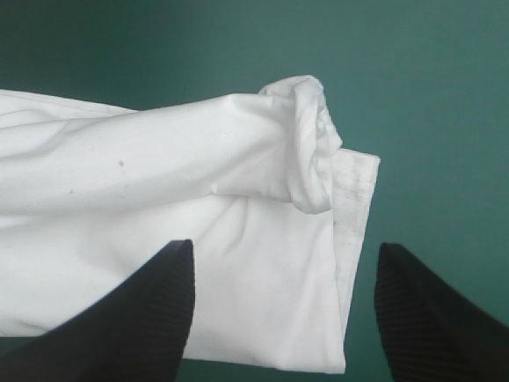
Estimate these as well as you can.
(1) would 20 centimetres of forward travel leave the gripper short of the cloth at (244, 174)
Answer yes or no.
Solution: no
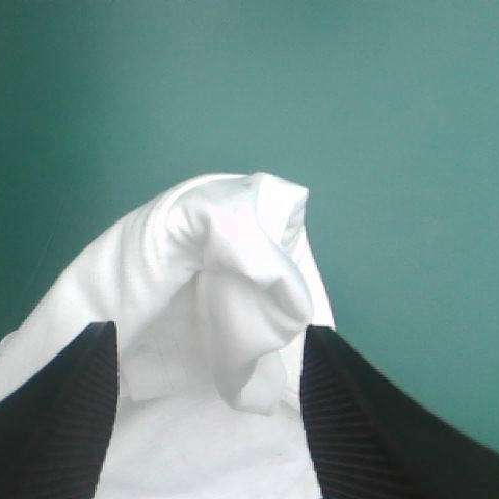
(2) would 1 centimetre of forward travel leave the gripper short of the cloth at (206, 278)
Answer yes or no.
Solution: yes
